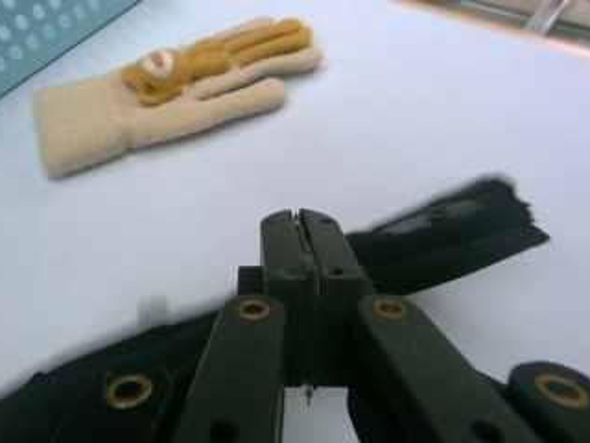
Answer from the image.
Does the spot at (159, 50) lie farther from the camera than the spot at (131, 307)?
Yes
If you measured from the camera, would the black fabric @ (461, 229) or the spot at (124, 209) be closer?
black fabric @ (461, 229)
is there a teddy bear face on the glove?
yes, there's a little brown bear face on it.
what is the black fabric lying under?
it's lying under the gripper's jaws.
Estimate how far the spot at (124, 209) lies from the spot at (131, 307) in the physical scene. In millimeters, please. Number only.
63
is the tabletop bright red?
no, it's white.
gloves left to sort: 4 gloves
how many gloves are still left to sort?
4 gloves
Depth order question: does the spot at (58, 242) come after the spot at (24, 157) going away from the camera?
No
